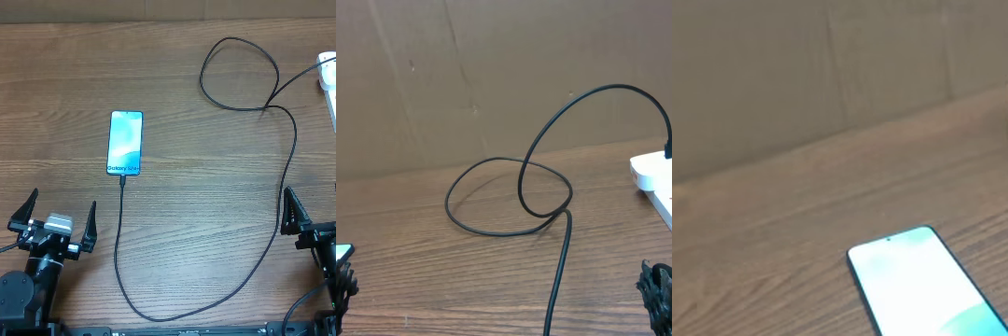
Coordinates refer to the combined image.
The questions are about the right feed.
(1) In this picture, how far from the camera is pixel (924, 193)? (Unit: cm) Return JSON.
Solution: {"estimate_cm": 47.2}
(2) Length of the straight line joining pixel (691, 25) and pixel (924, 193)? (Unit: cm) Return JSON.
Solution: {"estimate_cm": 33.0}
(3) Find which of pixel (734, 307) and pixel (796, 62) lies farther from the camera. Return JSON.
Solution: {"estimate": "pixel (796, 62)"}
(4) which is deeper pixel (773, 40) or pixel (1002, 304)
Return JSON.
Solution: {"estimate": "pixel (773, 40)"}
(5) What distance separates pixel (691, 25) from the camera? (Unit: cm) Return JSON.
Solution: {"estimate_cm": 55.6}
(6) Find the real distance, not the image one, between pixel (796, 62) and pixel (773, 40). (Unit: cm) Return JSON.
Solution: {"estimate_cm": 3.8}
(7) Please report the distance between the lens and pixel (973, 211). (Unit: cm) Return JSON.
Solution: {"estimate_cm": 42.9}
